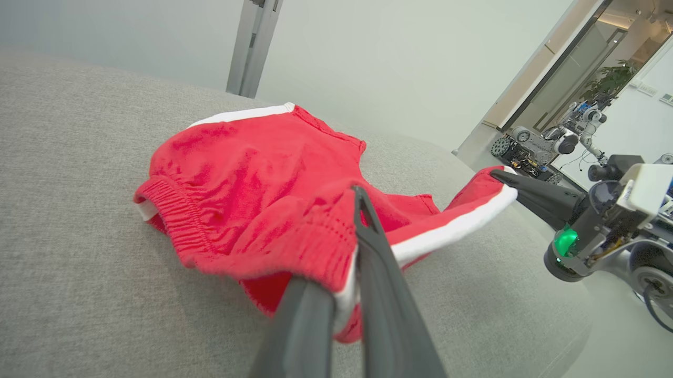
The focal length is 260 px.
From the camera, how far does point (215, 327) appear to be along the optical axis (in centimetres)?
15.4

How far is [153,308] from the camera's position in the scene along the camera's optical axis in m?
0.14

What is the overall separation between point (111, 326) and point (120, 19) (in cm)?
63.9

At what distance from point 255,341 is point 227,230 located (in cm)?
7.5

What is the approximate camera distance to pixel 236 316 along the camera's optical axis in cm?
16.3

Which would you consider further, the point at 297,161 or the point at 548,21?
the point at 548,21

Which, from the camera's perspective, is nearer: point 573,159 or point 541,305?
point 541,305

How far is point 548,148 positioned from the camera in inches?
87.86

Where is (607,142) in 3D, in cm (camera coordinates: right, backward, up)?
(224.1, -201.9, 32.4)

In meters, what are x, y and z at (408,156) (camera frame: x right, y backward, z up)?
(0.139, -0.493, 0.047)

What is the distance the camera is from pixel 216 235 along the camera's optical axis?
0.17m

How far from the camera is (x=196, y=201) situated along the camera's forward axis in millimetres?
180

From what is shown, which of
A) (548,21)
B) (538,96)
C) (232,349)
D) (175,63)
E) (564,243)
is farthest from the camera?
(538,96)

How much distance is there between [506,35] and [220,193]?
1064 mm

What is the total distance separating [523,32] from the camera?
86.4 cm

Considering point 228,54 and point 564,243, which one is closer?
point 564,243

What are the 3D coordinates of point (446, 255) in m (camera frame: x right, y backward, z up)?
(0.134, -0.310, -0.091)

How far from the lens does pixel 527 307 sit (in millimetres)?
319

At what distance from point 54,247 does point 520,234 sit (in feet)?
1.95

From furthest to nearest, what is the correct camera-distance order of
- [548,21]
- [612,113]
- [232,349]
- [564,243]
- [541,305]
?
[612,113] → [548,21] → [541,305] → [564,243] → [232,349]

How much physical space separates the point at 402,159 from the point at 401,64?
18.50 inches

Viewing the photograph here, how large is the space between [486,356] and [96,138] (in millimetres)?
404

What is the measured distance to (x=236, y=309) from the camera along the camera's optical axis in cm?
16.5
